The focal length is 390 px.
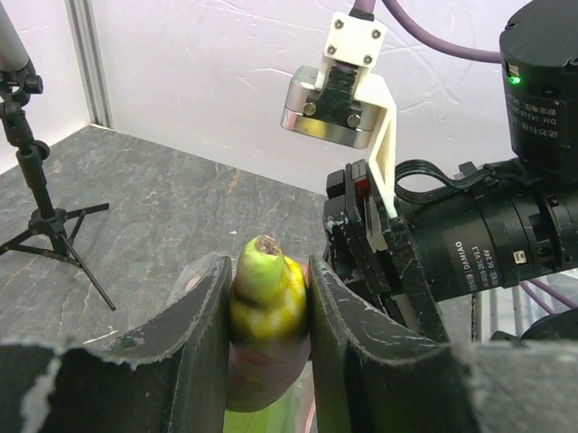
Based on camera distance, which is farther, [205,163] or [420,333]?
[205,163]

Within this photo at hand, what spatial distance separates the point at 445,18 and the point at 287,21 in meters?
0.206

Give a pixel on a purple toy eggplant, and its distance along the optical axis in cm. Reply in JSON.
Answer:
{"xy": [265, 316], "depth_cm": 10.9}

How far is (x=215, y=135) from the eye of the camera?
2.299ft

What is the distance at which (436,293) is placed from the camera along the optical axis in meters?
0.188

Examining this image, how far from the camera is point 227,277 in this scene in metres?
0.122

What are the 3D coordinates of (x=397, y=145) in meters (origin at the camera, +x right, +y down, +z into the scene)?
(0.163, -0.106, 0.592)

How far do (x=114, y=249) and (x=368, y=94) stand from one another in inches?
17.13

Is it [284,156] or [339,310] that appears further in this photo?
[284,156]

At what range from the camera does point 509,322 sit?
19.31 inches

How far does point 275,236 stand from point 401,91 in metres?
0.268

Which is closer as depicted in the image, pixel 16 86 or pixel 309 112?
pixel 309 112

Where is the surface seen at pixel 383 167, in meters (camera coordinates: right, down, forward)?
(0.041, -0.022, 0.173)

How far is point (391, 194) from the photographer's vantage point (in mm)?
173

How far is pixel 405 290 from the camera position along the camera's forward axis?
18.0cm

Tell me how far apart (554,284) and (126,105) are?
0.765 m

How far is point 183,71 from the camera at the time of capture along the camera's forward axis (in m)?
0.648

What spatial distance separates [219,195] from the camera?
1.999 feet
